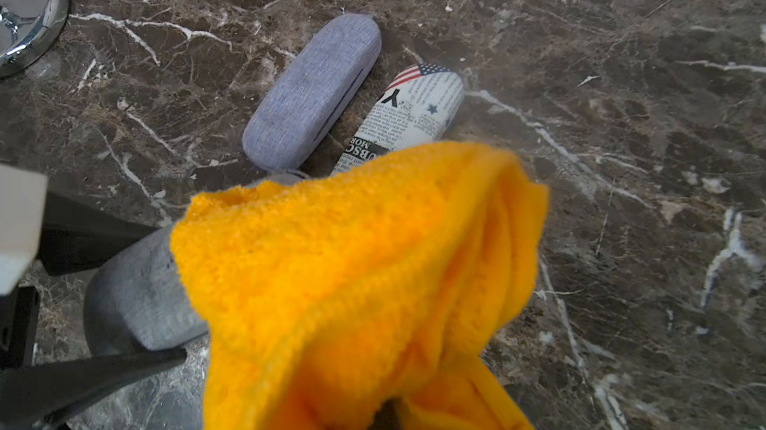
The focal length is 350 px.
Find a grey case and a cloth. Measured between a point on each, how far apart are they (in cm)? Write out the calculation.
Grey case: pixel (309, 95), depth ≈ 29.2 cm
Cloth: pixel (355, 280), depth ≈ 6.9 cm
Offset across the image ≈ 8.9 cm
Depth offset = 29.2 − 6.9 = 22.3 cm
Distance = √(offset across the image² + depth offset²) = √(8.9² + 22.3²) = 24.0 cm
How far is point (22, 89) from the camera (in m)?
0.418
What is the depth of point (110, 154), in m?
0.361
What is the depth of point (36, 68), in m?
0.425
